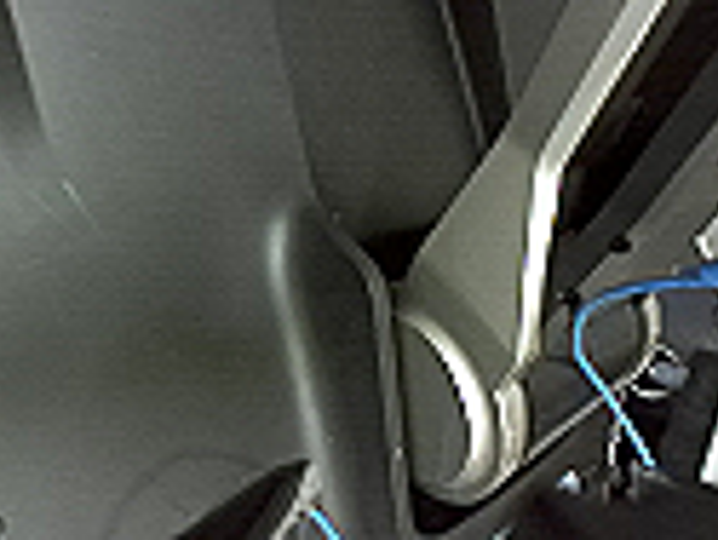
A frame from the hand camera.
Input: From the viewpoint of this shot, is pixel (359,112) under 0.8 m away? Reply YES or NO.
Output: YES
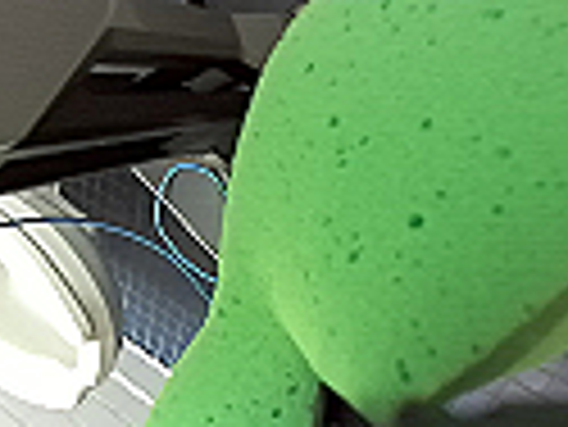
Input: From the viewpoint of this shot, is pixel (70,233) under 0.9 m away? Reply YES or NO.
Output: YES
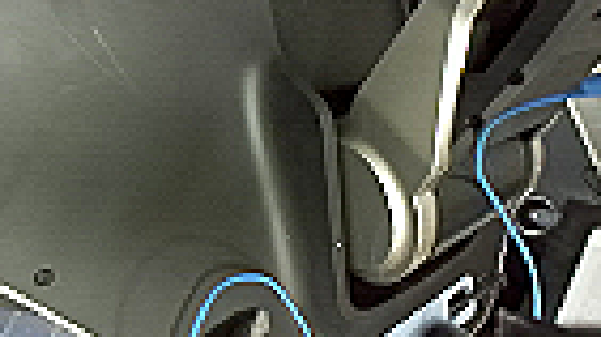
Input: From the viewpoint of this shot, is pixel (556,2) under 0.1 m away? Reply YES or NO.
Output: NO
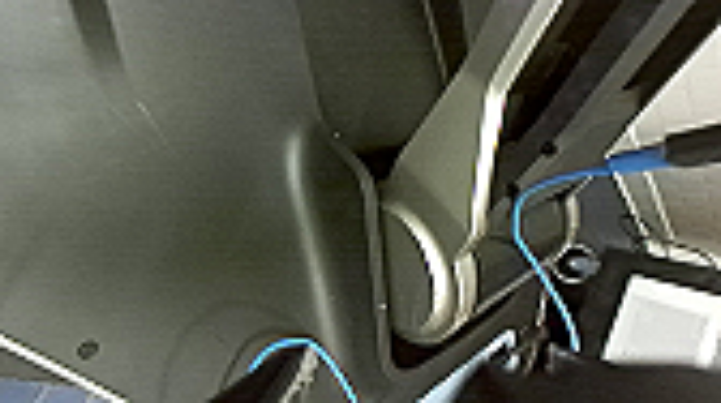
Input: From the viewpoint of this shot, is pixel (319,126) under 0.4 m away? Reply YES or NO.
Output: YES
